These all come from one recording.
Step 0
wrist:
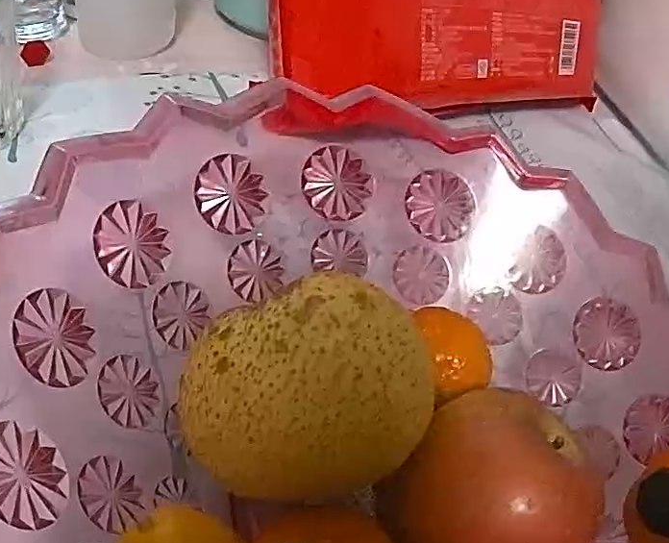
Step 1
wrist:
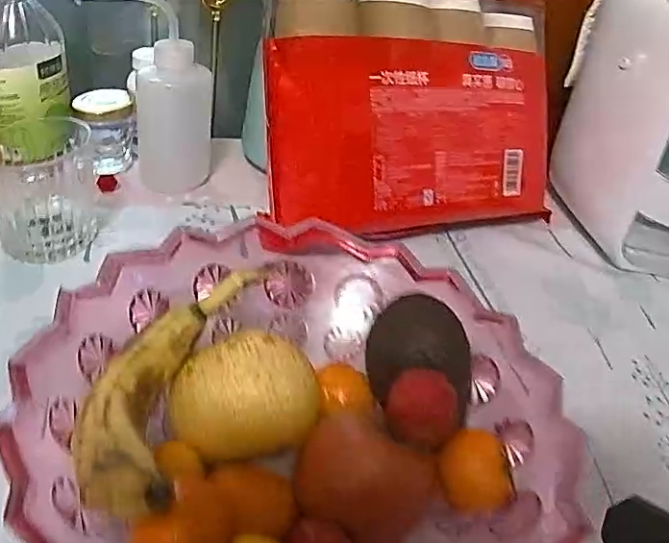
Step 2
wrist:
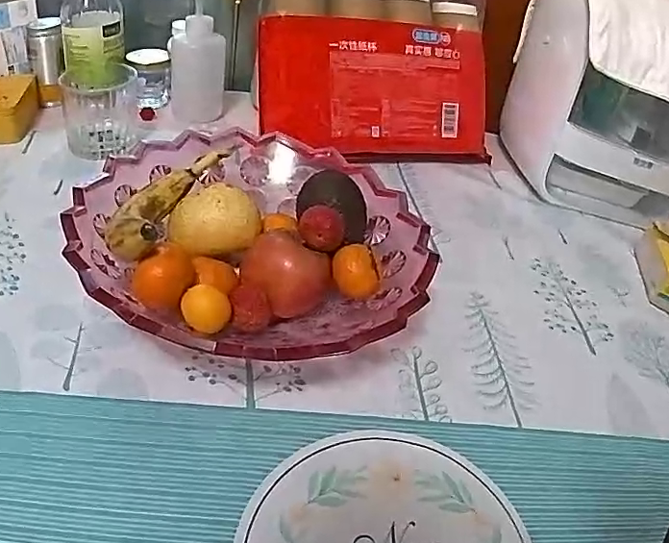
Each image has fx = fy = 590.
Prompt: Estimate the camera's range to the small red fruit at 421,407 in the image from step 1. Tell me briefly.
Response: About 26.0 cm.

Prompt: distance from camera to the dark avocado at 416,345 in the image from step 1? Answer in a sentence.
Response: Its depth is about 29.1 cm.

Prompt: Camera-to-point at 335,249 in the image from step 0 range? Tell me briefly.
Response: Estimated at 23.0 cm.

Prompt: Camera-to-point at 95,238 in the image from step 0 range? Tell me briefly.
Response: Roughly 17.3 cm.

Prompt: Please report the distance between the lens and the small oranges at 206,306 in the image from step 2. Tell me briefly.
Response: Estimated at 38.9 cm.

